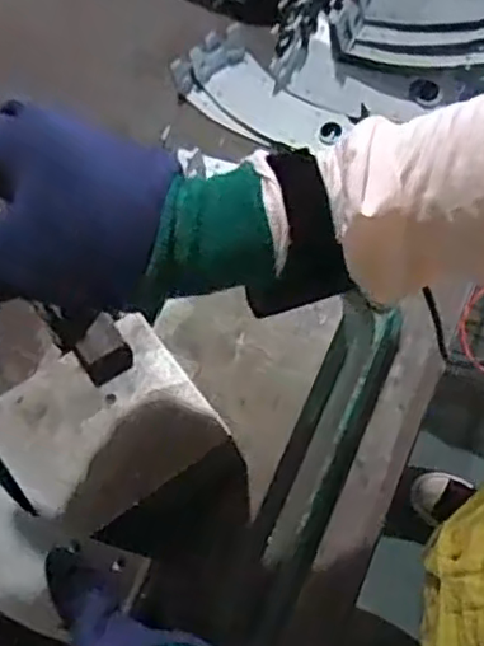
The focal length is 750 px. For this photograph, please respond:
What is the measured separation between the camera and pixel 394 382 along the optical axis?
2.150 ft

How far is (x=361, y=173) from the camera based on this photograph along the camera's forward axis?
0.338 meters

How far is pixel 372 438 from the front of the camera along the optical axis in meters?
0.634

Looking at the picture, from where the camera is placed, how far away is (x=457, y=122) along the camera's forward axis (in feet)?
1.118

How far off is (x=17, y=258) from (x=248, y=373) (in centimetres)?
29.4

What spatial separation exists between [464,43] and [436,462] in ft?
2.790

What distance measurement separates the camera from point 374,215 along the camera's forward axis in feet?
1.098

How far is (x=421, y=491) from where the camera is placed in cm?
127.7

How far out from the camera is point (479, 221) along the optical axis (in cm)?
34.3

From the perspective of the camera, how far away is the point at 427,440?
136.2 centimetres

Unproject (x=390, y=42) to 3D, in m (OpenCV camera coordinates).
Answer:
(0.149, -0.268, 0.744)

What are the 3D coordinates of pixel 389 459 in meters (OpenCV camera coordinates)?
(0.130, 0.120, 0.630)

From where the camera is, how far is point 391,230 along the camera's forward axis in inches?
13.75

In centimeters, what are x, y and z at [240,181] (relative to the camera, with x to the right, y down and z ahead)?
(0.2, -6.3, 35.6)
